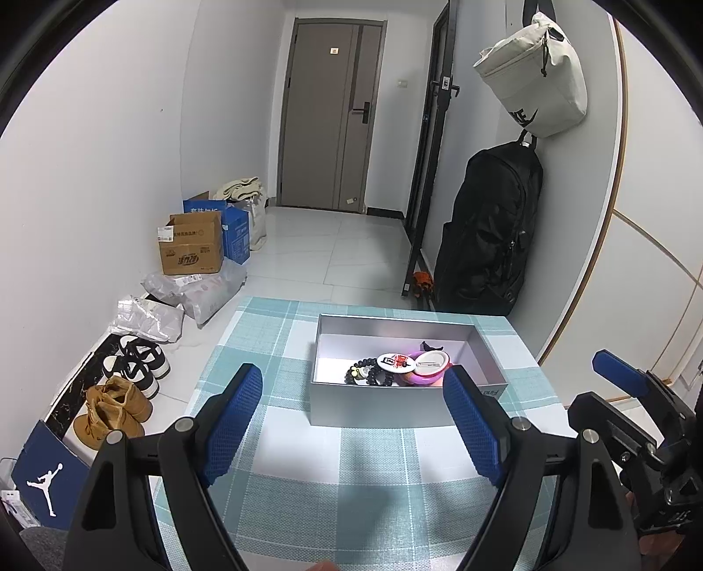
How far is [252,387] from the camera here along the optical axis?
0.326ft

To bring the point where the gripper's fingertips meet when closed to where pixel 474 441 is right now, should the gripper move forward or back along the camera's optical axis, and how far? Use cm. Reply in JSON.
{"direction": "back", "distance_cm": 5.6}

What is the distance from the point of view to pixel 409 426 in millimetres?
233

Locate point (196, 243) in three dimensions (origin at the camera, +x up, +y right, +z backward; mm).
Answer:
(221, -608, -926)

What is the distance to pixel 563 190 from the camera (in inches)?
15.15

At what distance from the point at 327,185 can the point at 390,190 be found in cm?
58.8

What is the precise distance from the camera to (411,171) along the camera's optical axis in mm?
2226

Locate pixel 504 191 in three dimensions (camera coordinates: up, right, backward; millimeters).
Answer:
(212, 301, -439)

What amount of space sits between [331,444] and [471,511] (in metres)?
0.140

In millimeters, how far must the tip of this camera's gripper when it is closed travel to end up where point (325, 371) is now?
167

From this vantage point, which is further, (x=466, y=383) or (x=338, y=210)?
(x=338, y=210)

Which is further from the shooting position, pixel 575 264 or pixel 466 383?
pixel 575 264

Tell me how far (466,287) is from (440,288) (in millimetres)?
111

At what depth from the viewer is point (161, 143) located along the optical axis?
30.67 inches

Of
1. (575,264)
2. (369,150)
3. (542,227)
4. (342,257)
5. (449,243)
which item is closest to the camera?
(575,264)

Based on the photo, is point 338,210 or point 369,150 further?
point 338,210

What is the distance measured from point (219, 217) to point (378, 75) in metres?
1.926

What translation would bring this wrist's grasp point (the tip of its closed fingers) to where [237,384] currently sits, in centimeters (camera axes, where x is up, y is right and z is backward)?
(0.3, -4.1, 4.0)

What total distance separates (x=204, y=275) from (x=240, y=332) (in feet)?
2.666

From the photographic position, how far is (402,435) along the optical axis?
22.8cm

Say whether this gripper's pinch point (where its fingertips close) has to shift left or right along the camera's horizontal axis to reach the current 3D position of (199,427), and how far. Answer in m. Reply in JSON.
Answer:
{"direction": "left", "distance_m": 0.046}

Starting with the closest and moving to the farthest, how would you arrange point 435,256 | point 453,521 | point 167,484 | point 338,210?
point 167,484, point 453,521, point 435,256, point 338,210

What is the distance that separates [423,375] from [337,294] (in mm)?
984

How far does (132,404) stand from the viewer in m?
0.503

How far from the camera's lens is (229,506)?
5.76 inches

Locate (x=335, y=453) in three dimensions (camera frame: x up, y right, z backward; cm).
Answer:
(-13.3, -1.4, -20.7)

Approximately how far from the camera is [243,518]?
141 mm
